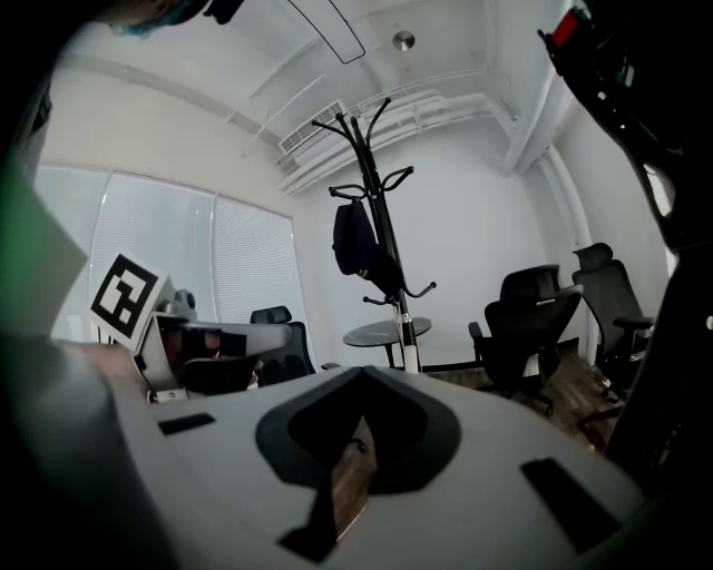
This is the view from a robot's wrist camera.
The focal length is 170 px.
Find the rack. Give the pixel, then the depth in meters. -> (383, 224), 0.5 m
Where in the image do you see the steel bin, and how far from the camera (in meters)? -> The camera can't see the steel bin from here.
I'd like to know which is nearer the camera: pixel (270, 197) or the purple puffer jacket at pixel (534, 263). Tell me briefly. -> The camera can't see the purple puffer jacket from here.
